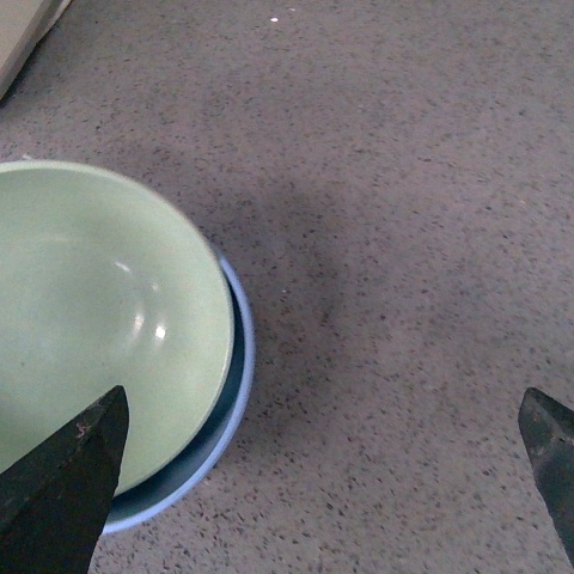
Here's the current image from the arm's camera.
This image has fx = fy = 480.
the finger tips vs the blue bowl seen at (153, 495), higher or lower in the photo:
higher
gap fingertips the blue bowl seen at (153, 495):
4.4 inches
